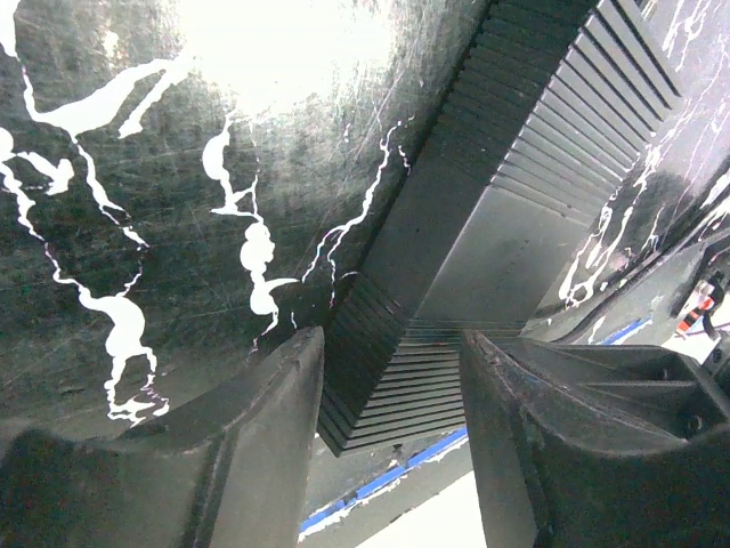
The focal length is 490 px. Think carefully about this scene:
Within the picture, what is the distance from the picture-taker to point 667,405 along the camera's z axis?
185 mm

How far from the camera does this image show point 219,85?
9.5cm

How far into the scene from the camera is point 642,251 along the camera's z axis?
11.00 inches

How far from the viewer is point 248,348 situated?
0.139m

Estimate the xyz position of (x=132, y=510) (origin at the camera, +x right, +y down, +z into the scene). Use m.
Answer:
(-0.023, 0.024, 0.050)

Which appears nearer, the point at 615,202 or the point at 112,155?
the point at 112,155

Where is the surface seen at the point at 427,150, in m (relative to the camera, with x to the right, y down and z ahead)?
(0.017, -0.032, 0.129)

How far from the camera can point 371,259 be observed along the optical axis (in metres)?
0.142

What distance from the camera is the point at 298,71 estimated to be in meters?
0.102

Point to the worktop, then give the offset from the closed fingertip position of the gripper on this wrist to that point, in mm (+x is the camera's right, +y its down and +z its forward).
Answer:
[59,137], offset (-58, -42, -64)

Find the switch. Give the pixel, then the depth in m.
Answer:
(516, 230), 0.135 m

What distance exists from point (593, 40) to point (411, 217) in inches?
2.36

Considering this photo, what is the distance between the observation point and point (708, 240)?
357mm

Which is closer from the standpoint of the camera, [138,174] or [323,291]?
[138,174]

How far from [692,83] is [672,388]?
129 millimetres

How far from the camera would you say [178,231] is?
10.7cm

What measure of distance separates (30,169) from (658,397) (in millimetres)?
209

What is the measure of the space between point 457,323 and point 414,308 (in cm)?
2.1

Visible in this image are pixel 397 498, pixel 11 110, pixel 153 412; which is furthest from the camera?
pixel 397 498
